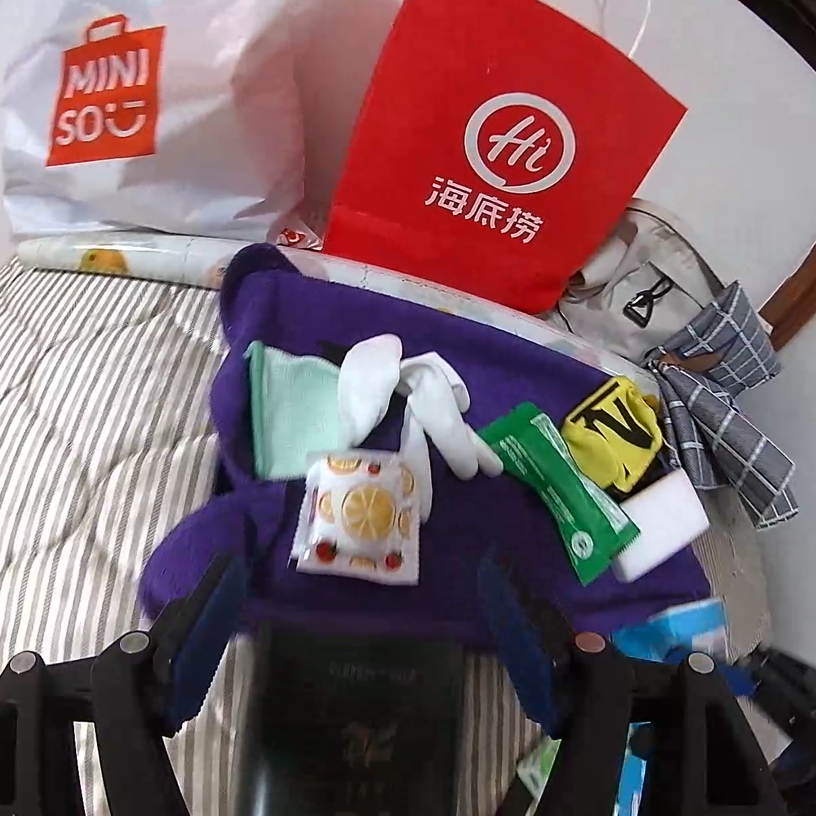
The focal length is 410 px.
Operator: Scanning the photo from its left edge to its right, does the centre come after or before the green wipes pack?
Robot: before
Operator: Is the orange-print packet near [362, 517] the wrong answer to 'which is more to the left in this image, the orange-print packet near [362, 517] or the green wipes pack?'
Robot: no
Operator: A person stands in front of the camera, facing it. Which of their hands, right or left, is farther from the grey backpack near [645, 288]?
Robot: right
